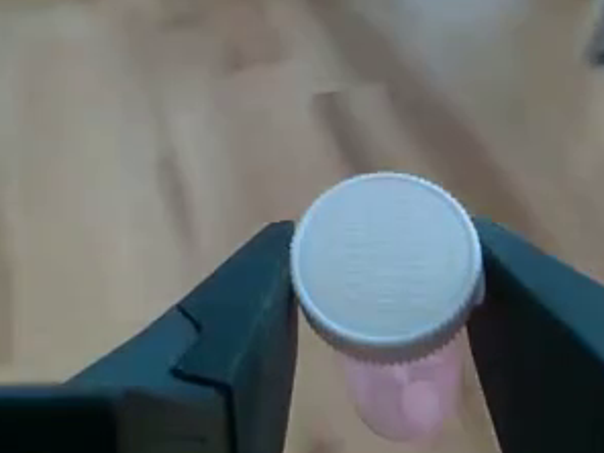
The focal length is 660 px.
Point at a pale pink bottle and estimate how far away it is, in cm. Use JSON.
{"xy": [386, 274], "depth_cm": 8.8}
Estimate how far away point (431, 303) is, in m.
0.09
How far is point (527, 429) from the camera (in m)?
0.08
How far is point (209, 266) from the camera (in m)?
0.34
